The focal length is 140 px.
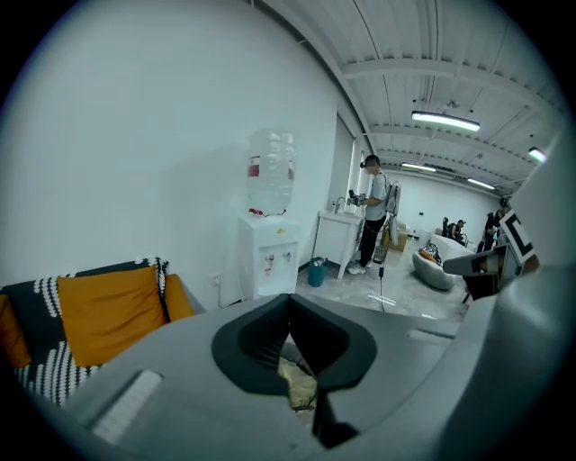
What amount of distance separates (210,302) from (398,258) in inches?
127.77

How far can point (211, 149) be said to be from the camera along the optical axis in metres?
0.636

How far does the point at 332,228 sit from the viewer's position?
5.342ft

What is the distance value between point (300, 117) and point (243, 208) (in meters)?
0.990

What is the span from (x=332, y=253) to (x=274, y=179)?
1346 mm

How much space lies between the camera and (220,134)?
0.641m

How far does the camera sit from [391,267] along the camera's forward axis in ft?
6.389

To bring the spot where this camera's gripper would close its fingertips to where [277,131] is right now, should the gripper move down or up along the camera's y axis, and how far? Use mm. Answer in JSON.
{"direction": "up", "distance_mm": 531}

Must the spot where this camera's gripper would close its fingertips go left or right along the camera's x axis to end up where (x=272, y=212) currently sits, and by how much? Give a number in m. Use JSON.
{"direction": "left", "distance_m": 0.082}

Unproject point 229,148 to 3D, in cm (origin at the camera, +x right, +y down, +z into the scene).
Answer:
(-33.2, -47.3, 70.7)

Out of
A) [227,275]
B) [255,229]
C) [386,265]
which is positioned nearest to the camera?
[255,229]

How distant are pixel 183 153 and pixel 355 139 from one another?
351.5 centimetres

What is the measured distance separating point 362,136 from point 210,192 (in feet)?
11.932

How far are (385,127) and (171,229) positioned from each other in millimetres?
3987

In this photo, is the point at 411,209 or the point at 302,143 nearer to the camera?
the point at 302,143

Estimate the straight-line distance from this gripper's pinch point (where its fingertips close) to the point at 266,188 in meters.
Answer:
0.593

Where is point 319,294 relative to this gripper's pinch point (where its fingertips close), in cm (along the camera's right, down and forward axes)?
(35.2, 66.0, 122.1)

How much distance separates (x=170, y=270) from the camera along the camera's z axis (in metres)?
0.607

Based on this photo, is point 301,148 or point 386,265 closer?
point 301,148

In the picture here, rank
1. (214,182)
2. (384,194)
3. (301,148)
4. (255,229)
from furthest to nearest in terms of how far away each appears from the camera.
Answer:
1. (384,194)
2. (301,148)
3. (214,182)
4. (255,229)

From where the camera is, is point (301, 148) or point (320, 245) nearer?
point (301, 148)

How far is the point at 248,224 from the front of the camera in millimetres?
635

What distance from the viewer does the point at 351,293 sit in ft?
4.471

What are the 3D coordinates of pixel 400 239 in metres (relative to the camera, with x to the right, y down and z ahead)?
(2.790, 0.299, 2.717)

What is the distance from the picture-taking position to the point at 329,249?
1687 millimetres

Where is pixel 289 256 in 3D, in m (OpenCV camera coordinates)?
(0.019, 0.158, 0.739)

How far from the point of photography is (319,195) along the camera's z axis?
1.632 meters
